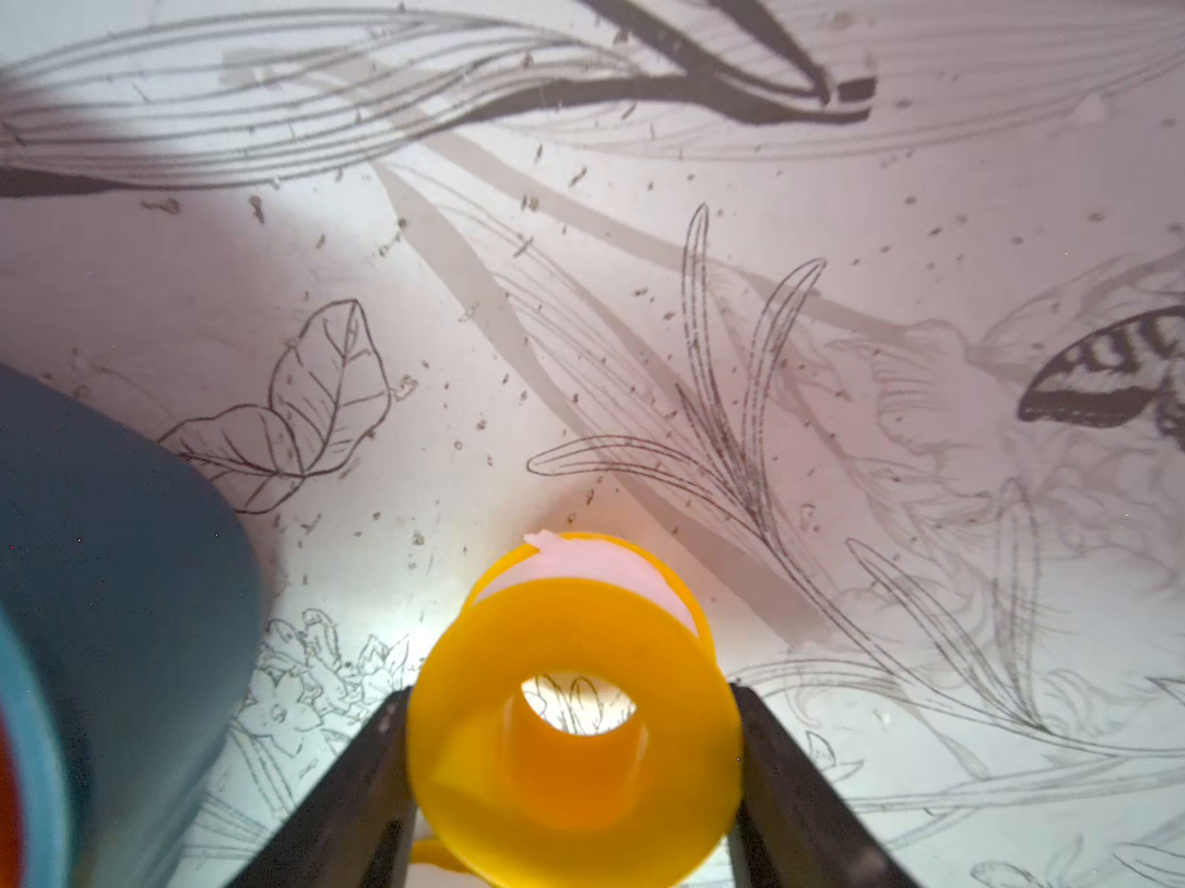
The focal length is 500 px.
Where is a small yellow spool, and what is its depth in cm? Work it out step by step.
Pixel: (643, 787)
Endpoints: (408, 710), (737, 710)
Size in pixels = 737 − 408 = 329 px
Actual size ≈ 5.3 cm
Depth = focal length × actual size / size in pixels = 500 × 5.3 / 329 = 8.1 cm
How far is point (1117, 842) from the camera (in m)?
0.13
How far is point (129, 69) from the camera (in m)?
0.12
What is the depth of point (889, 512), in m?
0.12
